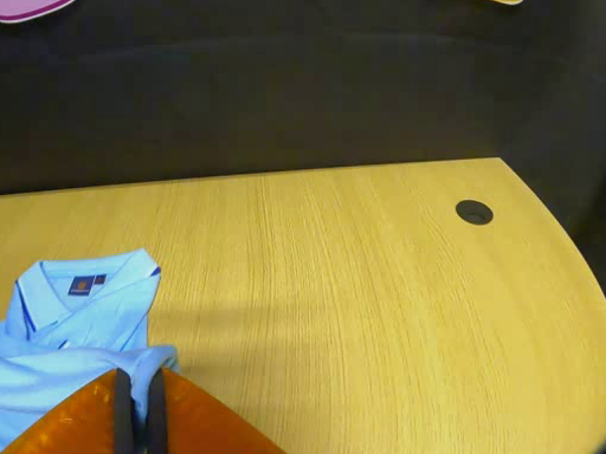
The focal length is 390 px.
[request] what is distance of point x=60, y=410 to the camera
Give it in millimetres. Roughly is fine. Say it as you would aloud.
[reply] eighty-six millimetres
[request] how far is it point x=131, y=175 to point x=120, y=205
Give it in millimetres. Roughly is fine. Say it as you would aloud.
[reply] fifty-five millimetres
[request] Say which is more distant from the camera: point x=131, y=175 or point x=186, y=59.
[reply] point x=131, y=175
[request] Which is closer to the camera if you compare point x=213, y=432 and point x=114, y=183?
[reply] point x=213, y=432
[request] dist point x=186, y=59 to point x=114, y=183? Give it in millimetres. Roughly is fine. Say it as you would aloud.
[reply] two hundred fifty-five millimetres
